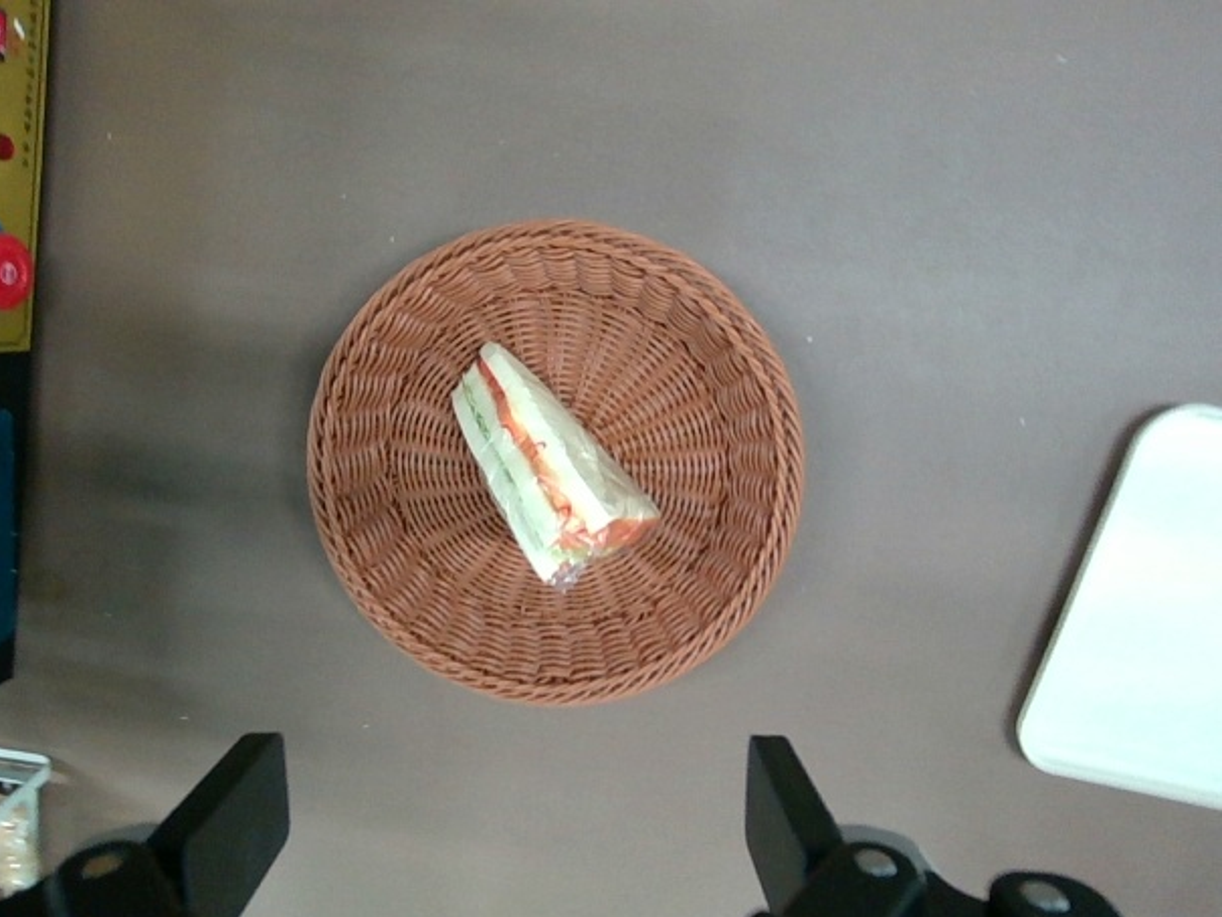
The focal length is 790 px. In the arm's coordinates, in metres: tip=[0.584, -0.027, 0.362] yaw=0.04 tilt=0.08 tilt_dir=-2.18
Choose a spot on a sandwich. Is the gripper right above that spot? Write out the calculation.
Sandwich: pixel (546, 467)
Going straight down, the gripper lands at: (576, 490)
Gap right in the image ~ -0.017 m
Gap up in the image ~ 0.009 m
Image right, in the arm's axes = (cos(yaw), sin(yaw)) = (cos(0.04), sin(0.04)) = (0.999, 0.040)
Image up, in the arm's axes = (-sin(yaw), cos(yaw)) = (-0.040, 0.999)
Move = gap right * image right + gap up * image up = -0.017 * (0.999, 0.040) + 0.009 * (-0.040, 0.999) = (-0.017, 0.008) m
New position = tip + move = (0.584, -0.027) + (-0.017, 0.008) = (0.567, -0.019) m
Distance to move = sqrt((-0.017)**2 + 0.008**2) = 0.019 m
Lined up (within 0.02 m)? 0.019 < 0.02, so yes
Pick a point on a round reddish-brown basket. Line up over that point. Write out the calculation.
Round reddish-brown basket: pixel (707, 392)
Going straight down, the gripper lands at: (576, 490)
Gap right in the image ~ 0.079 m
Gap up in the image ~ 0.039 m
Image right, in the arm's axes = (cos(yaw), sin(yaw)) = (cos(0.04), sin(0.04)) = (0.999, 0.040)
Image up, in the arm's axes = (-sin(yaw), cos(yaw)) = (-0.040, 0.999)
Move = gap right * image right + gap up * image up = 0.079 * (0.999, 0.040) + 0.039 * (-0.040, 0.999) = (0.077, 0.042) m
New position = tip + move = (0.584, -0.027) + (0.077, 0.042) = (0.661, 0.015) m
Distance to move = sqrt(0.077**2 + 0.042**2) = 0.088 m
Already lined up (within 0.02 m)? 0.088 >= 0.02, so no
